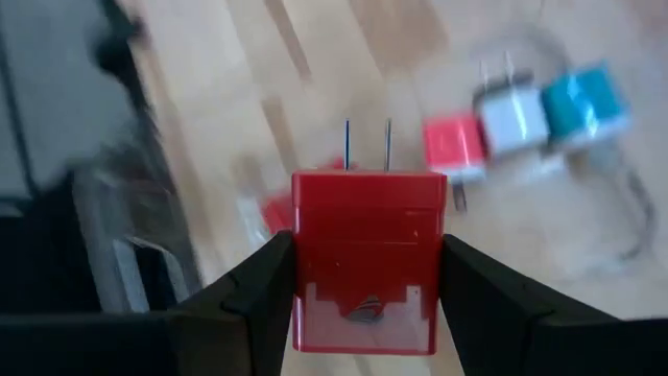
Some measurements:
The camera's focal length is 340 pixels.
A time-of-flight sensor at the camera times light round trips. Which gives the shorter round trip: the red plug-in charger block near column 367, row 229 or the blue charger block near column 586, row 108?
the red plug-in charger block
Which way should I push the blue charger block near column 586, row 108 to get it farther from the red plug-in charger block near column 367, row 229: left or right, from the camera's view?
right
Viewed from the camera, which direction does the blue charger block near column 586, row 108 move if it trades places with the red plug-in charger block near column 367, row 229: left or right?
left
